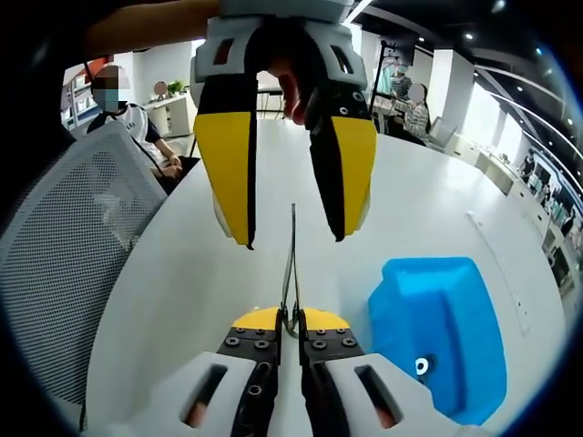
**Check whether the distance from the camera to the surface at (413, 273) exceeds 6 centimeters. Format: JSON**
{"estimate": true}

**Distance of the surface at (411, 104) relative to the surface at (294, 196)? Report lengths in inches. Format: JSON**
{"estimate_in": 85}

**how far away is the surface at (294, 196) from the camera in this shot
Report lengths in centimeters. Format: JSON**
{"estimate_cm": 27}

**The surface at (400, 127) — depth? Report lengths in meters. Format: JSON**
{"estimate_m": 1.82}

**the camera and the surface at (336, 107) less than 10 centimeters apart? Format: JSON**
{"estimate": true}

